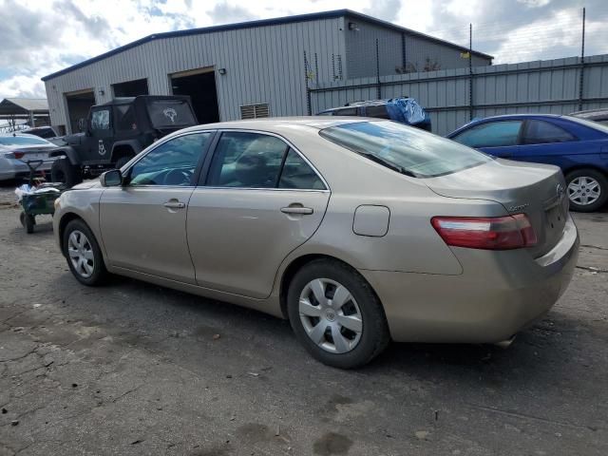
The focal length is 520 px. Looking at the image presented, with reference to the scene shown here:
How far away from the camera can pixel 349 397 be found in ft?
9.86

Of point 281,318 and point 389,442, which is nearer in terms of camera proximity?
point 389,442

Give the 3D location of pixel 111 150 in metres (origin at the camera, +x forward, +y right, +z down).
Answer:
(11.59, -4.27, -1.72)

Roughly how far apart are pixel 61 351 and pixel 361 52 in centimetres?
1757

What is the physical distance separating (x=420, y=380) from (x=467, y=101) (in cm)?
1379

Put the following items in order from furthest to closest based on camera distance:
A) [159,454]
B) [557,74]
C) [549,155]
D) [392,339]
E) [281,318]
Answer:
[557,74] → [549,155] → [281,318] → [392,339] → [159,454]

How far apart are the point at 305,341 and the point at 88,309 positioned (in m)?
2.29

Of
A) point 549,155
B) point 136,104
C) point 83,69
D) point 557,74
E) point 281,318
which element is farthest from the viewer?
point 83,69

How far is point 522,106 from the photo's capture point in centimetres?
1474

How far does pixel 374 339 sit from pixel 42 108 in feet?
148

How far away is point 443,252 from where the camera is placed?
2758 millimetres

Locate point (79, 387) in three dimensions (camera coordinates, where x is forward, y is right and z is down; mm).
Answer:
(3275, -1410, 999)

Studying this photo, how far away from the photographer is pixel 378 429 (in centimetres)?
269

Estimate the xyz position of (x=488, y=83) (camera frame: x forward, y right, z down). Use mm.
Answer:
(15062, 5334, -4182)

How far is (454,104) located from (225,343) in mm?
13710

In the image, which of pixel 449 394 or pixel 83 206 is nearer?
pixel 449 394

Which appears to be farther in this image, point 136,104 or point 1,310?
point 136,104

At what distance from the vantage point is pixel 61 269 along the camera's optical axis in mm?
6055

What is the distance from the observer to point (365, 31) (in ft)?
64.0

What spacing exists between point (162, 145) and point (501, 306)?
9.99 ft

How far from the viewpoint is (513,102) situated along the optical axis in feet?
48.4

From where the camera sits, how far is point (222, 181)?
3.88 m

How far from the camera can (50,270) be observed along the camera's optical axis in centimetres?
604
